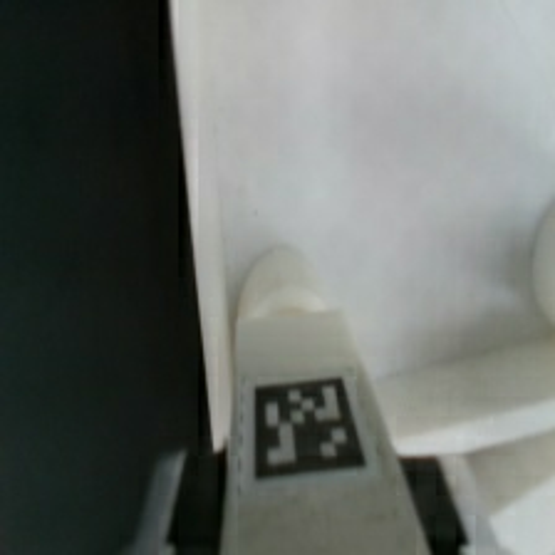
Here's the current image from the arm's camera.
Is the surface at 293,169 less than 7.3 cm out from the lens? Yes or no?
Answer: No
Looking at this photo, what's the depth of the surface at 75,318? I need it in centimeters.
Answer: 14
Depth reading at the surface at 370,43? I need it in centimeters.
Answer: 13
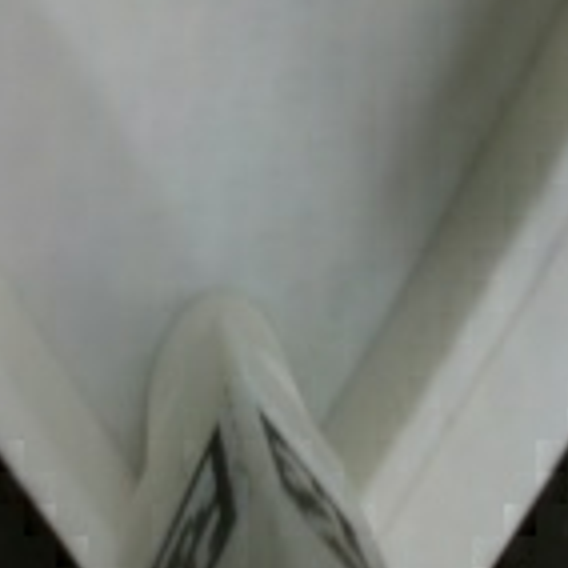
Is the surface at 410,554 less than 28 cm out from the lens? Yes or no?
Answer: Yes
Looking at this photo, what's the depth of the surface at 458,118? I need it in centimeters.
Answer: 15
Depth reading at the surface at 366,98? I need it in centimeters.
Answer: 14
